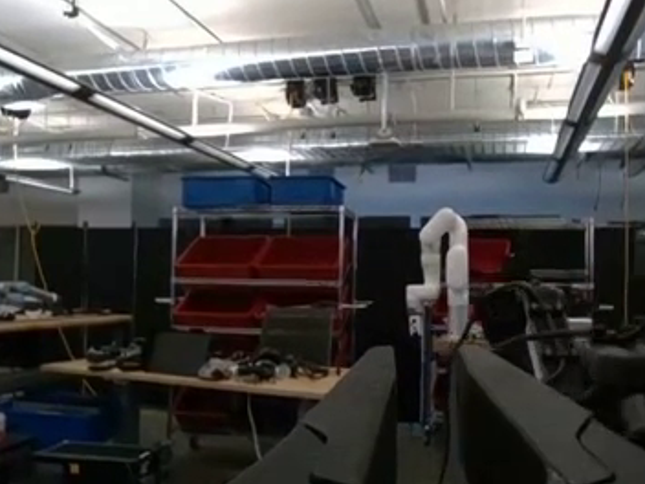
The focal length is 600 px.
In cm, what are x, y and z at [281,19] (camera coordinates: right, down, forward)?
(-25.8, -144.2, 396.3)

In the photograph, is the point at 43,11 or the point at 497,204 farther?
the point at 497,204

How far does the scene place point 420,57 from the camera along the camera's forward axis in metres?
3.69

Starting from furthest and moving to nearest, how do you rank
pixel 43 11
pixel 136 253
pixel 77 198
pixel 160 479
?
pixel 77 198 > pixel 136 253 > pixel 43 11 > pixel 160 479

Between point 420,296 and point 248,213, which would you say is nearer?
point 420,296

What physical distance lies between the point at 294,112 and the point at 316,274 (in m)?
1.88

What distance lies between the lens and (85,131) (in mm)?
5330

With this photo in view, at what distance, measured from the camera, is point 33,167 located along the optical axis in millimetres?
5442

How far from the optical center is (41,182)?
18.028 ft

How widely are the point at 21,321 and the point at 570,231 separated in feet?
11.87

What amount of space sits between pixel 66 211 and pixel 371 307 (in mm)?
3141

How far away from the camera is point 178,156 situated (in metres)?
5.26

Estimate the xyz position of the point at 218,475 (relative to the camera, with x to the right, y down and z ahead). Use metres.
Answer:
(-0.573, 1.308, 3.296)

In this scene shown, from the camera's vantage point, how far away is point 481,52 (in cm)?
359.5

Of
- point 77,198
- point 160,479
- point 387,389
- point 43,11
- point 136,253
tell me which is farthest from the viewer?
point 77,198

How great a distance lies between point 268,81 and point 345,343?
1.79 metres

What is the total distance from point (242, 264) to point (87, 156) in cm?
236.5

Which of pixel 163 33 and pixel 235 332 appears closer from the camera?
pixel 235 332

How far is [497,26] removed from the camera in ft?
11.54

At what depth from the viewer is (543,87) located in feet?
14.46

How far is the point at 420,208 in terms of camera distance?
16.588 ft

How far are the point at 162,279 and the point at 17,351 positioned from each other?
3.890 ft

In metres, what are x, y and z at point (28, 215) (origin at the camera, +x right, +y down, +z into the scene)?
(-2.574, -0.224, 5.430)
